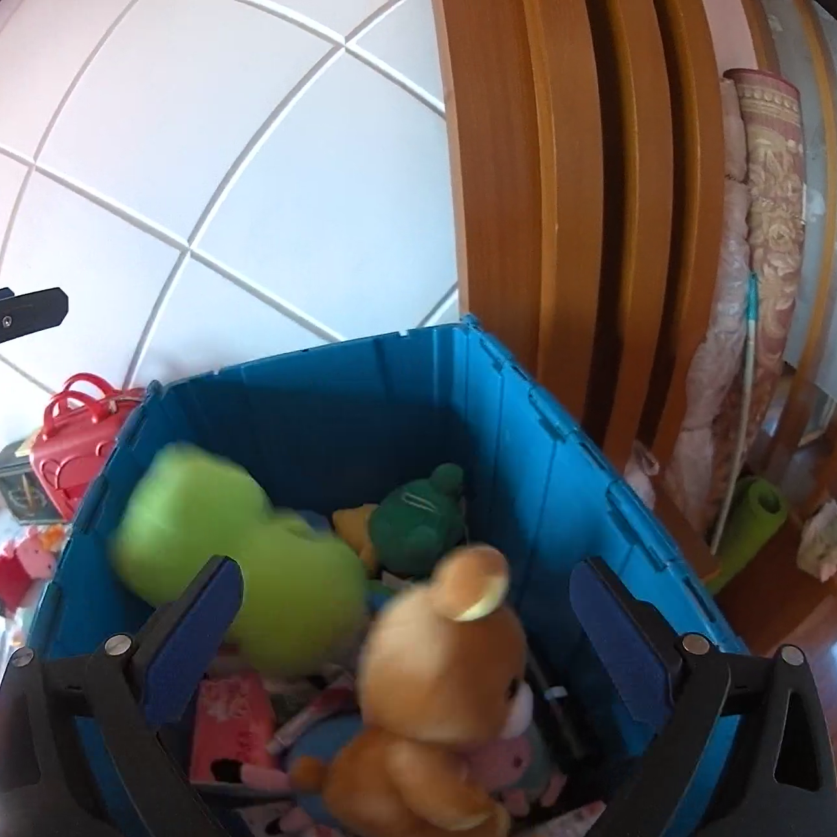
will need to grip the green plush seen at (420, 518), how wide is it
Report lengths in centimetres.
approx. 9 centimetres
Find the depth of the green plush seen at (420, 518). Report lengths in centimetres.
approx. 43 centimetres
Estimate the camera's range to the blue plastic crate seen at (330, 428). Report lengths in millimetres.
approx. 494 millimetres
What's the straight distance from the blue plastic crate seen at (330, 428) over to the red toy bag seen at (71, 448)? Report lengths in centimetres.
approx. 48 centimetres
